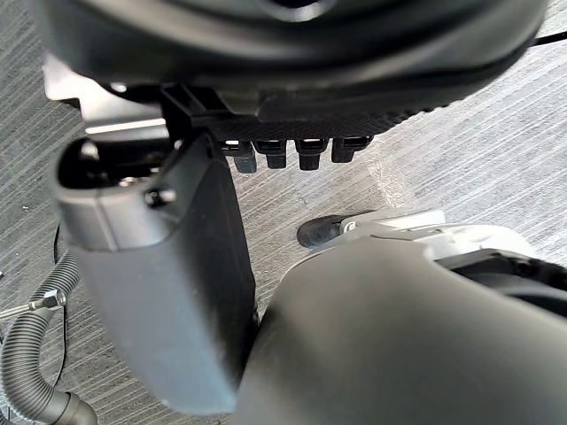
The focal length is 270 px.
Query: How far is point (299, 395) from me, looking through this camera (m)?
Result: 0.064 m.
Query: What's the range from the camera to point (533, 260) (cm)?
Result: 10.5 cm.
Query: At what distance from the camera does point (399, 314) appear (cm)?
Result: 7.6 cm.
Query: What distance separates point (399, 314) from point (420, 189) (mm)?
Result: 612 mm.
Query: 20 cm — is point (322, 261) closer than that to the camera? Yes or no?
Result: Yes.
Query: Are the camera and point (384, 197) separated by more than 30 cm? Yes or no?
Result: Yes.
